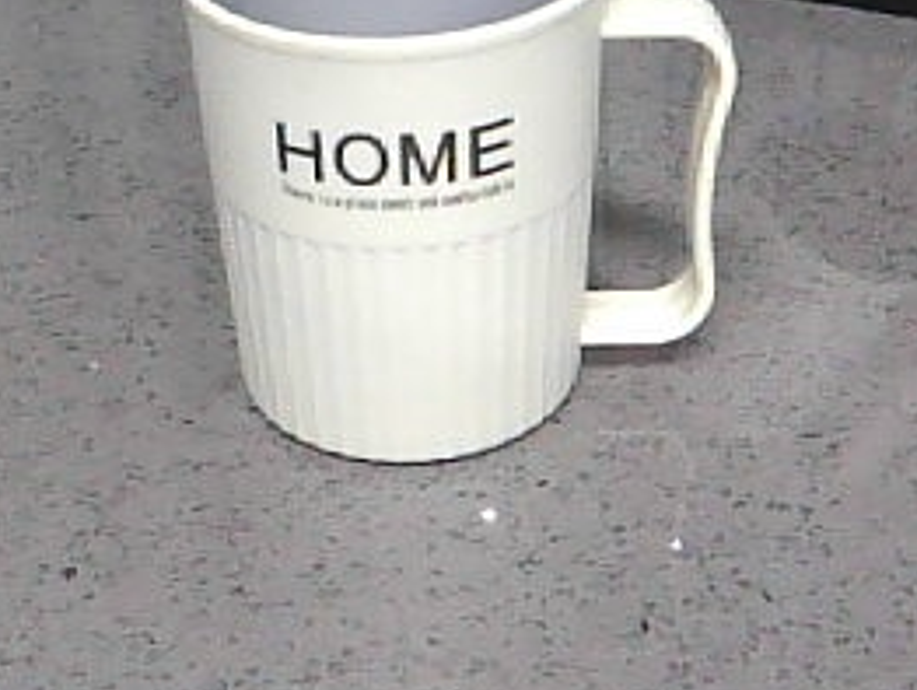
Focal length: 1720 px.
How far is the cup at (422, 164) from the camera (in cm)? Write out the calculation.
True span ≈ 10.4 cm
Endpoints: (217, 199), (724, 114)
Span in the image = sqrt((724 - 217)^2 + (199 - 114)^2) = 514 px
Depth = focal length * true span / span in the image = 1720 * 10.4 / 514 = 34.8 cm
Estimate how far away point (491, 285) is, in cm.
34.1
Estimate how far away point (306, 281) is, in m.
0.341
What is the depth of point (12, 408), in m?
0.387
